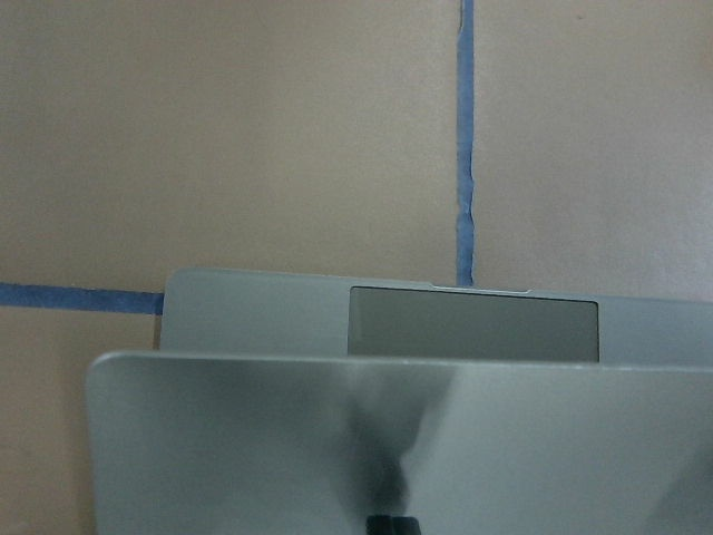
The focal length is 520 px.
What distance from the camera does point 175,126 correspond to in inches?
9.99

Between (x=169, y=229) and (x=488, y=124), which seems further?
(x=488, y=124)

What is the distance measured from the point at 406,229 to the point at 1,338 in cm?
19.4

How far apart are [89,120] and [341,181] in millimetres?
123

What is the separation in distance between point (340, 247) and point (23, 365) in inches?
5.97

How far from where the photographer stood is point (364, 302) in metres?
0.25

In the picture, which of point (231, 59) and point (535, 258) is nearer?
point (231, 59)

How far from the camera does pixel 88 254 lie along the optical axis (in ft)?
0.78

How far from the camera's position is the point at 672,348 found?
0.939ft

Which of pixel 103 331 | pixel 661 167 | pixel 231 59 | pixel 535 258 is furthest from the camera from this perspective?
pixel 661 167

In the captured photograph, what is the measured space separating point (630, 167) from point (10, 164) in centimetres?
32.8

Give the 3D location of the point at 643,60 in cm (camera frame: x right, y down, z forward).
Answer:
(17.7, -13.0, 31.9)

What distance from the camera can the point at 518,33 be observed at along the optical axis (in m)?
0.30

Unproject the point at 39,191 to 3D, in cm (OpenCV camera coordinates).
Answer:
(-14.5, -3.6, 23.7)

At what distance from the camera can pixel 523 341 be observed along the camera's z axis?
26.8 cm

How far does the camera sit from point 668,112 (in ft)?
1.04

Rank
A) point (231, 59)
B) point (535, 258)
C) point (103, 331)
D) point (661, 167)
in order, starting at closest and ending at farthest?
1. point (103, 331)
2. point (231, 59)
3. point (535, 258)
4. point (661, 167)

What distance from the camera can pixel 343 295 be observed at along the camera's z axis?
0.25 meters

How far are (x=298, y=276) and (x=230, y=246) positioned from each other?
0.120 ft

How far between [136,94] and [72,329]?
11.6 centimetres

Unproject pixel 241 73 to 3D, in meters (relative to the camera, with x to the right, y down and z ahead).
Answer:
(-0.059, -0.101, 0.264)

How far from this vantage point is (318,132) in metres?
0.27
